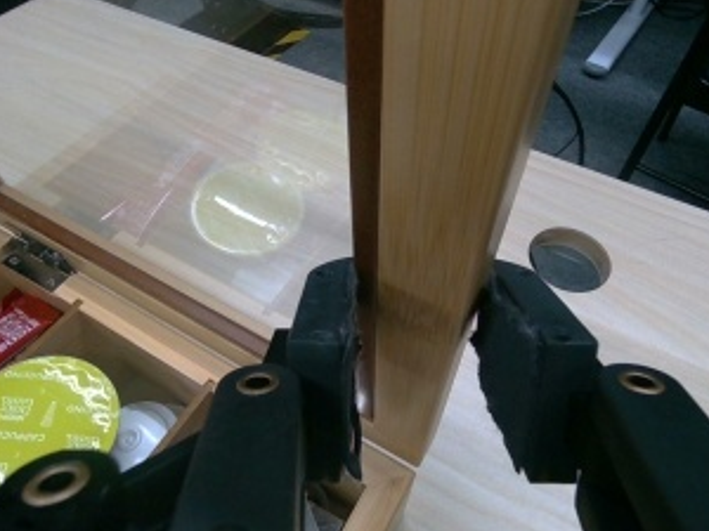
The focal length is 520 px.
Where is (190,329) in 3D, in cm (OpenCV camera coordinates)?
(-6.3, 2.5, 19.9)

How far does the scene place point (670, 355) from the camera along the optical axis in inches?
10.75

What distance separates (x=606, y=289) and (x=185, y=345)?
238 mm

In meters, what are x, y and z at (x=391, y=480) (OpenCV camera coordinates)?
(0.012, 0.071, 0.169)

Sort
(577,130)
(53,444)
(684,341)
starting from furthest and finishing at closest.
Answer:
1. (577,130)
2. (684,341)
3. (53,444)

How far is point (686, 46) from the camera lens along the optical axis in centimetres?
155.7

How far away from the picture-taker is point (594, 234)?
32.4 cm

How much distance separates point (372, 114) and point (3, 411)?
18.7 cm

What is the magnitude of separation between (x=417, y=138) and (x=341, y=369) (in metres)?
0.03

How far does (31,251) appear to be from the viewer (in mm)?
228

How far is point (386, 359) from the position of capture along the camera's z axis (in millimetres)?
108

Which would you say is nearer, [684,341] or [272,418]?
[272,418]

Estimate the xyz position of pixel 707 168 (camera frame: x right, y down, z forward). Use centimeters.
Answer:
(88.0, -24.1, 123.9)

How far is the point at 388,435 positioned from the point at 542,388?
0.09m

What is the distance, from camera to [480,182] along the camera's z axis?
0.212 ft

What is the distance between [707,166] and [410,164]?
1.48 m

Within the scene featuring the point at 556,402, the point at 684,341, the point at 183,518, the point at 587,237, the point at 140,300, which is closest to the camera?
the point at 183,518

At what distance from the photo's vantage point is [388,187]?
0.234ft

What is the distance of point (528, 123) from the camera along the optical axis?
0.06 meters

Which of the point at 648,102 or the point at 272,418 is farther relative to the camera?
the point at 648,102

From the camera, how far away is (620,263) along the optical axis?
0.31m

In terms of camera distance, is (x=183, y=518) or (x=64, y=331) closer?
(x=183, y=518)

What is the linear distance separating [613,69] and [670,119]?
354 millimetres
